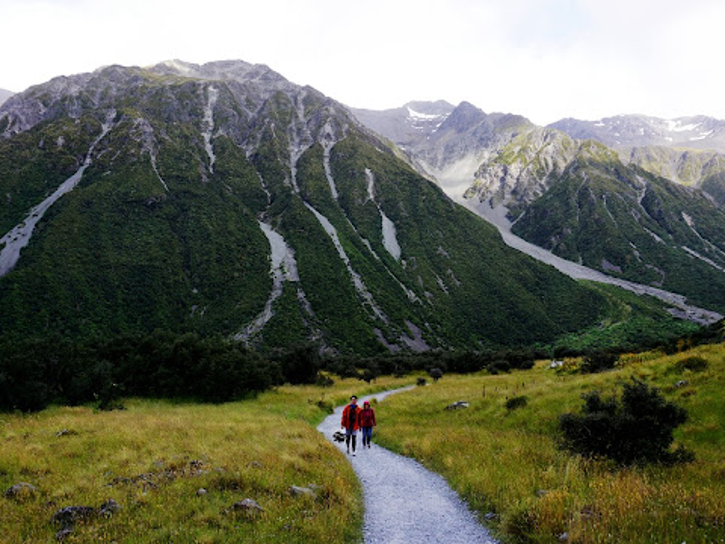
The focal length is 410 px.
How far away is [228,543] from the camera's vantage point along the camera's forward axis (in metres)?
7.51

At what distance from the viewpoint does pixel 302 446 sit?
16.5 m

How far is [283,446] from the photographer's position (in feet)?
52.8

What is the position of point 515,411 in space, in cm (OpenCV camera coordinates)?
(806, 747, 2174)

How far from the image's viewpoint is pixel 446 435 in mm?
18710

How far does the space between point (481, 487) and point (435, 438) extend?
6.76m

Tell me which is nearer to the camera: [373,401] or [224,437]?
[224,437]

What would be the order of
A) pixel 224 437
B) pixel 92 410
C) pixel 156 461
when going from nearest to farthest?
pixel 156 461 → pixel 224 437 → pixel 92 410

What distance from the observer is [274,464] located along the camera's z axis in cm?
1292

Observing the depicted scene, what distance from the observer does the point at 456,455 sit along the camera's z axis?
15278 millimetres

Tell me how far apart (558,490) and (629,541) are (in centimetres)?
269

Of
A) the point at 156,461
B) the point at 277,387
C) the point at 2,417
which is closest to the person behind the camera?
the point at 156,461

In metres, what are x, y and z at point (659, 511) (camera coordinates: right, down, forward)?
(5.68, 4.62, 7.98)

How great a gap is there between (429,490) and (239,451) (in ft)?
22.5

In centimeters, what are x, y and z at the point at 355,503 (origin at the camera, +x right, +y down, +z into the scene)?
(-20, 625, 1085)

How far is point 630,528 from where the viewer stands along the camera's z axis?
7.58 meters

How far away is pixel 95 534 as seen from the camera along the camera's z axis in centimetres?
741

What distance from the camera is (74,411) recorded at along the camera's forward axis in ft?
86.4

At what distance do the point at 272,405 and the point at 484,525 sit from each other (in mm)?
25686

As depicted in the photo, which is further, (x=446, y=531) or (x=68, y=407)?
(x=68, y=407)

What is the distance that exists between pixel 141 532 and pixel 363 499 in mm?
6253

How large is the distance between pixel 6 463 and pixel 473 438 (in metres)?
16.5
